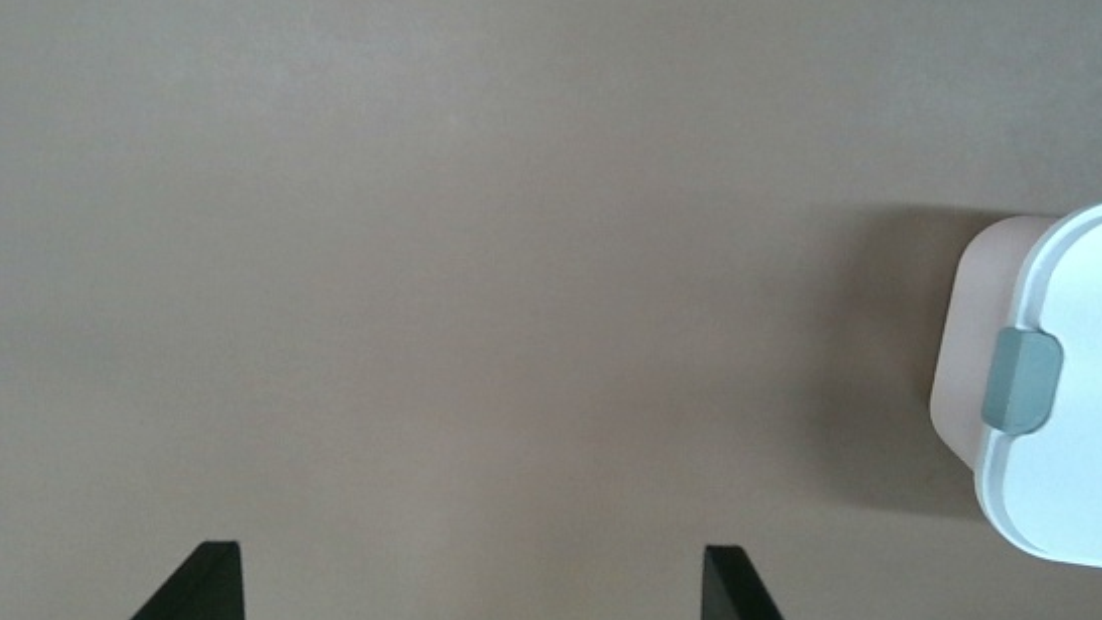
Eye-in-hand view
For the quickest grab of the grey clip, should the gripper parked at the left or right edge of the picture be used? Right.
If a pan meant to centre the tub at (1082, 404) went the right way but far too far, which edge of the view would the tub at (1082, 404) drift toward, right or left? Left.
